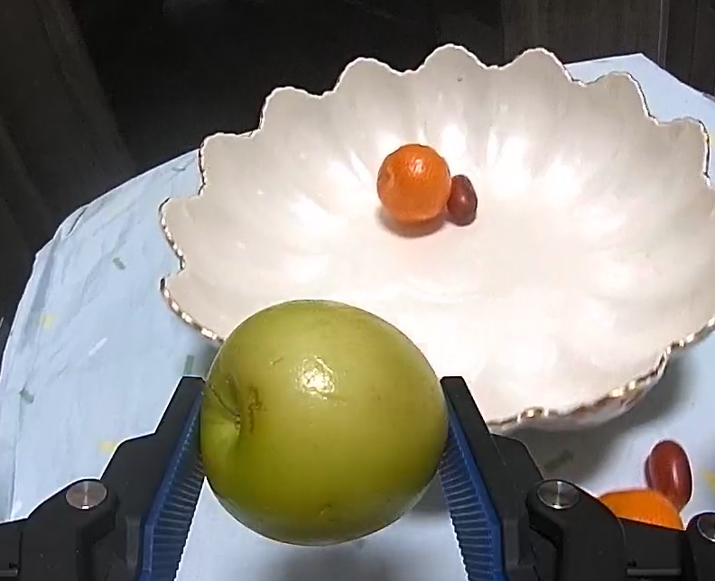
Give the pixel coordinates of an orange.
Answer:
(642, 509)

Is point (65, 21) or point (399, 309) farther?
point (65, 21)

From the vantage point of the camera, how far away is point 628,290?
0.837 ft

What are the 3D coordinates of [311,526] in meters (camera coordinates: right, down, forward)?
(-0.007, 0.040, 0.087)

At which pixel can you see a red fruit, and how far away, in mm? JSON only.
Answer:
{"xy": [669, 468], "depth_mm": 187}

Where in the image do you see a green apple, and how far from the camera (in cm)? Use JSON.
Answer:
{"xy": [322, 419], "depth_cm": 8.7}

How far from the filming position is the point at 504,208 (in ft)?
1.07

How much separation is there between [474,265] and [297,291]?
0.10 meters

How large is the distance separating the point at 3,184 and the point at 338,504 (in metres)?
0.54

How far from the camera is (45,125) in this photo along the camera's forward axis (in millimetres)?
584

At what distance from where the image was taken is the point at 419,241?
12.29 inches

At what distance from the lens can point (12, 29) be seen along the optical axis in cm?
51.0

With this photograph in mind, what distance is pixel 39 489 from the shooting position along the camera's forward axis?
8.84 inches

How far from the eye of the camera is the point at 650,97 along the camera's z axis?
0.40 metres

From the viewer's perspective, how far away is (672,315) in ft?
0.70

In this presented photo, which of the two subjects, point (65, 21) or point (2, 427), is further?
point (65, 21)

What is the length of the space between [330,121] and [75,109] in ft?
1.70

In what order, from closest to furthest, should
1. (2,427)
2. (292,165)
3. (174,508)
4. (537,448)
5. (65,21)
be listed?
(174,508)
(537,448)
(2,427)
(292,165)
(65,21)

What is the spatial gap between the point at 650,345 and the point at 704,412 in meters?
0.05

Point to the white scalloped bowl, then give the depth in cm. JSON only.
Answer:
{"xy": [669, 348], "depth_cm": 17.5}

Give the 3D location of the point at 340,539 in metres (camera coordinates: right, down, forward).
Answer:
(-0.002, 0.045, 0.093)
